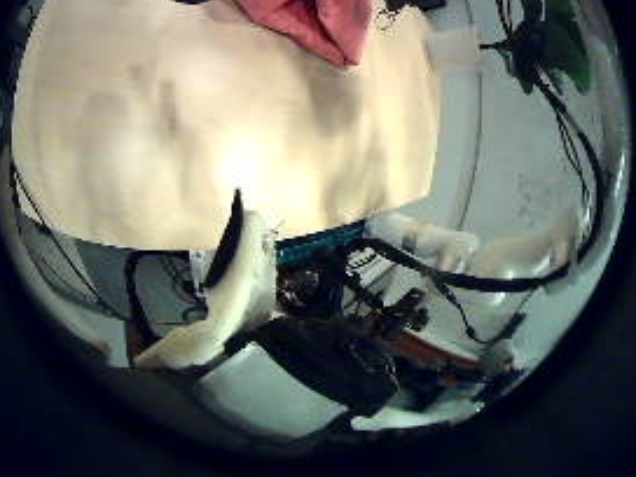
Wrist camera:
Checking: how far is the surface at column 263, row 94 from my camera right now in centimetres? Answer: 17.1 cm.
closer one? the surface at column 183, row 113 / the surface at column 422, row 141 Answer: The surface at column 183, row 113.
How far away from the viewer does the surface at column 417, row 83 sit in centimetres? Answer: 35.9 cm.
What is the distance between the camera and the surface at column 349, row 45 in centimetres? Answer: 15.3 cm.
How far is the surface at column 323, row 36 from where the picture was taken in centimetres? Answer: 13.7 cm.
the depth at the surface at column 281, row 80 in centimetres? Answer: 17.1 cm.
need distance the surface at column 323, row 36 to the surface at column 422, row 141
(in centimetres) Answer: 51.9 cm.
